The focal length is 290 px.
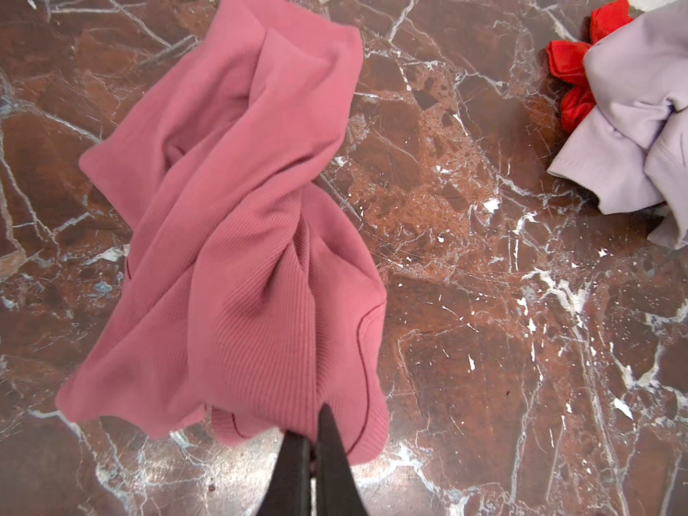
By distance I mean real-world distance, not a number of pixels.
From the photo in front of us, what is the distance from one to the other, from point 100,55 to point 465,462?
45.5 cm

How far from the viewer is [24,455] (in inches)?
6.58

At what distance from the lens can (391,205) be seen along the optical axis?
290mm

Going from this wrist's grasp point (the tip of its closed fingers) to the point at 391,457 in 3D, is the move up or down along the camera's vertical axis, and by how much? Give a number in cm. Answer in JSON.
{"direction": "down", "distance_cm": 10.4}

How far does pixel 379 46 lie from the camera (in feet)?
1.06

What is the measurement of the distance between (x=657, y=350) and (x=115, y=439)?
21.69 inches

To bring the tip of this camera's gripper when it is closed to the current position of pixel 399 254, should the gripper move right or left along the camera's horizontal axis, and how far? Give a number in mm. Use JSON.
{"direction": "right", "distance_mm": 61}

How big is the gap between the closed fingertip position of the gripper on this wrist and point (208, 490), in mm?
172

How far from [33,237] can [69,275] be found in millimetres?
36

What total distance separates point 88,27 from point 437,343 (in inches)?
15.83

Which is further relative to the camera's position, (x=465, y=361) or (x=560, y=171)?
(x=560, y=171)

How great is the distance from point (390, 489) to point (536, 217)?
30.3 cm

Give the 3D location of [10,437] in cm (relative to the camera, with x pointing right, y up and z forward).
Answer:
(-21.5, -10.8, 16.6)

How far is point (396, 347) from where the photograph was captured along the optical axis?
0.27 meters

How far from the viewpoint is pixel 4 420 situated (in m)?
0.17

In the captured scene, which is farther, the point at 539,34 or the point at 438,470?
the point at 539,34

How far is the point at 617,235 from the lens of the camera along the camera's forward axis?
0.39 metres

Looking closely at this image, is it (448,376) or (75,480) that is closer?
(75,480)

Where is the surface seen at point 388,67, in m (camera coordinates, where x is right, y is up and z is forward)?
(0.047, 0.195, 0.321)

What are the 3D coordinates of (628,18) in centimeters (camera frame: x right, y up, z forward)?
(41.0, 32.6, 46.1)

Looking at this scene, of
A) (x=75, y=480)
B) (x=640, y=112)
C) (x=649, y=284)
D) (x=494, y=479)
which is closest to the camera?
(x=75, y=480)

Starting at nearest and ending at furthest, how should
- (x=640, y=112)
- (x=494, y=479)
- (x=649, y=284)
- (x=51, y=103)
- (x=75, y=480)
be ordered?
(x=75, y=480) < (x=51, y=103) < (x=494, y=479) < (x=640, y=112) < (x=649, y=284)

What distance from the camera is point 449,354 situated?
0.924 feet

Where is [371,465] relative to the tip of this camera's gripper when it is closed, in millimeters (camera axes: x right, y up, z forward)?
(31, -107, 145)

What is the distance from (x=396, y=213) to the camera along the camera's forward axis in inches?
11.43

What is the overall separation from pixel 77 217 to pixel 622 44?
54.4 cm

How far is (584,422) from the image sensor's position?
12.52 inches
